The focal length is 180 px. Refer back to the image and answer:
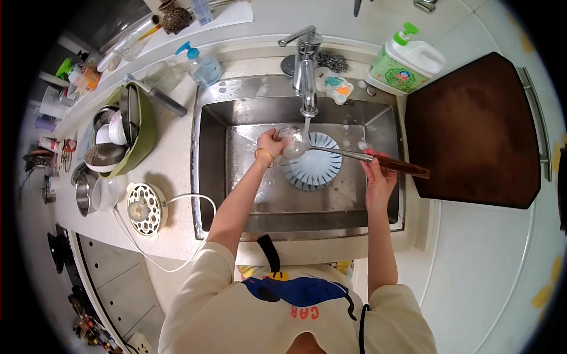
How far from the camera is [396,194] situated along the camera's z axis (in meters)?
0.481

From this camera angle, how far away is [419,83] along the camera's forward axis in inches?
13.52

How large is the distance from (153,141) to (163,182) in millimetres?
135

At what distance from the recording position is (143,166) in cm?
42.6

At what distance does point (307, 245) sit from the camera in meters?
0.452

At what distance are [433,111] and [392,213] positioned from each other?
0.311m

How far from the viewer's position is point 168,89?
16.41 inches

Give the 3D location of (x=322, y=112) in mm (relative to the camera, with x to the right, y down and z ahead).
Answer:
(131, -362, 798)

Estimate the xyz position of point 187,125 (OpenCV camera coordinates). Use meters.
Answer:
(-0.306, -0.183, 0.431)

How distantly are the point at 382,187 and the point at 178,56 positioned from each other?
699mm

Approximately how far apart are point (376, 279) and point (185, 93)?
2.400 feet

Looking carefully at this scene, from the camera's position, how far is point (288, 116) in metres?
0.673

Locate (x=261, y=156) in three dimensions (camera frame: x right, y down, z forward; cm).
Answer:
(-7.8, -7.9, 42.5)

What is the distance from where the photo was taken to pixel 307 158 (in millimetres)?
615

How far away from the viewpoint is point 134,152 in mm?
411

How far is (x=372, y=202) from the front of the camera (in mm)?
365
